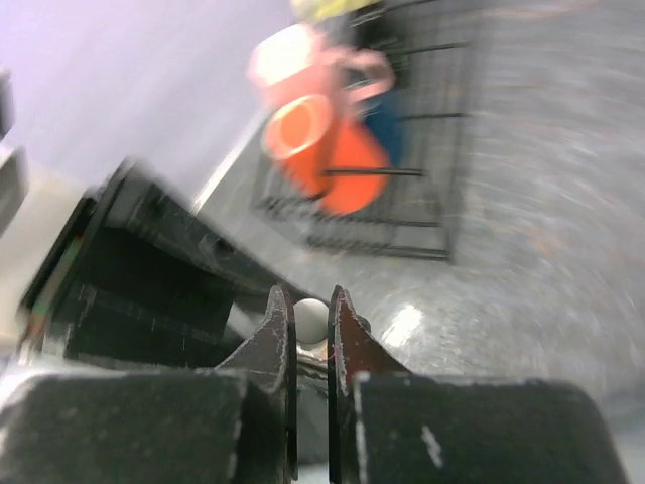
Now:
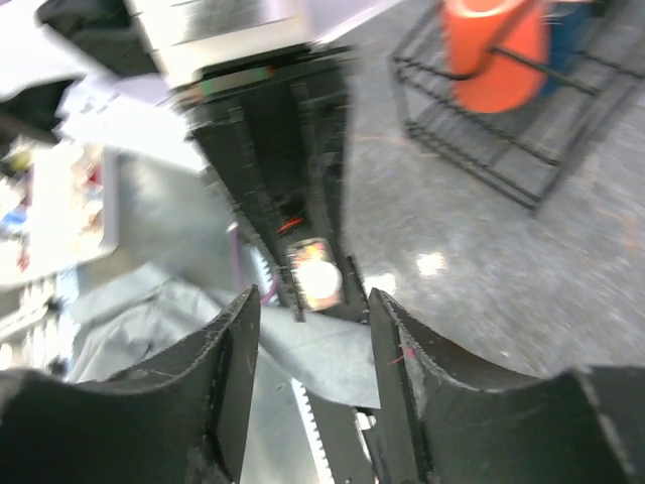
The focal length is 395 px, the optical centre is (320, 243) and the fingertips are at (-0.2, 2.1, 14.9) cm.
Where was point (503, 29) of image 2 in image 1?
[322, 154]
